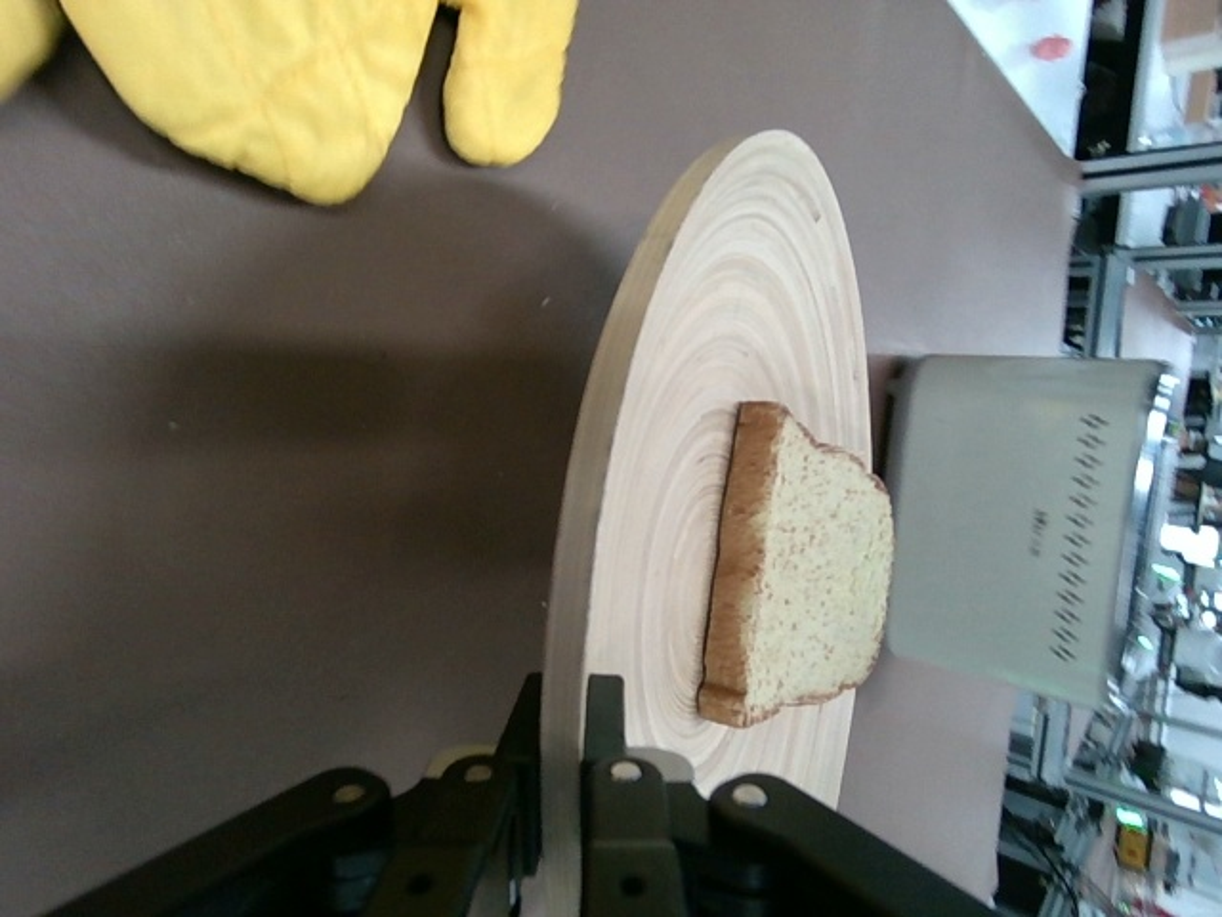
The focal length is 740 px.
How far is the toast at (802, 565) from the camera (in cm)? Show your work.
Physical span ~ 10.4 cm
Edges: (783, 709), (819, 442)
Span in the image = sqrt((819 - 783)**2 + (709 - 442)**2) = 269 px
Distance = focal length * physical span / span in the image = 740 * 10.4 / 269 = 28.6 cm
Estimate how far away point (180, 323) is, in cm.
19.3
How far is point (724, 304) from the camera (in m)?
0.235
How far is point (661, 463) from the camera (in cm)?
22.1
